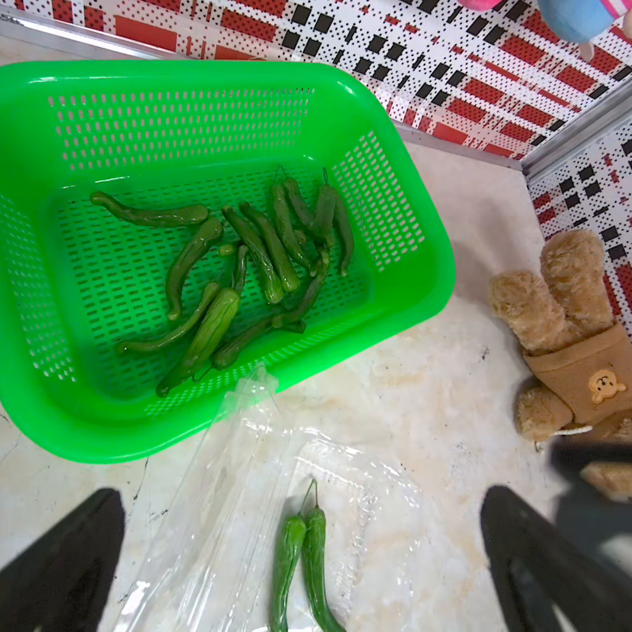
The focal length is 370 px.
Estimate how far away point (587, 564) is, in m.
0.07
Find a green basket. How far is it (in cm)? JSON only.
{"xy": [170, 134], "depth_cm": 35.3}
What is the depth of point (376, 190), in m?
0.42
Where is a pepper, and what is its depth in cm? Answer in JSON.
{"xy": [189, 214], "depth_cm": 36.1}
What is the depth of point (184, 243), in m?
0.37
